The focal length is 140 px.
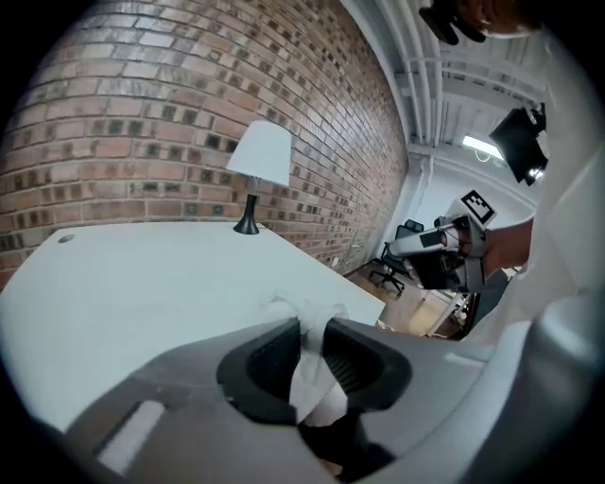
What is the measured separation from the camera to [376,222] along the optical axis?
2.112m

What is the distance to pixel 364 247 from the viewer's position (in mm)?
2149

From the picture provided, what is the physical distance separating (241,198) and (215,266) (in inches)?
14.80

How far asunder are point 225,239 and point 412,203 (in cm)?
327.6

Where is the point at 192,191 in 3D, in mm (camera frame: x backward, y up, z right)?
(-399, 193, -395)

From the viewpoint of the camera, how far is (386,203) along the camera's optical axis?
2101 mm

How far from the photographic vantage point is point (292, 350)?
0.306ft

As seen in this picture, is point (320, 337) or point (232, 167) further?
point (232, 167)

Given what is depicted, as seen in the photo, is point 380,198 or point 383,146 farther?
point 380,198

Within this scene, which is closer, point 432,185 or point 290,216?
point 290,216

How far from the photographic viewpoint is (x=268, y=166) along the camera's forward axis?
371 mm

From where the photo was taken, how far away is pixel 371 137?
1023 millimetres

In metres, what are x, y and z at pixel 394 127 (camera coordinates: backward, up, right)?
(-1.265, 1.460, 1.069)

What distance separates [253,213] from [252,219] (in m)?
0.025

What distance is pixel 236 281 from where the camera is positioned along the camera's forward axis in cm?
25.4

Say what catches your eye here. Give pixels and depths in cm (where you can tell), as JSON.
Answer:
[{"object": "tissue", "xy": [304, 317], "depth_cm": 10.6}, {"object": "white-shaded lamp", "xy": [262, 156], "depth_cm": 35.6}, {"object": "brick wall", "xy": [190, 95]}]

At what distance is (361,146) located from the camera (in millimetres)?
975

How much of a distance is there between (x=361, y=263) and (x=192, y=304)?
2.537 m
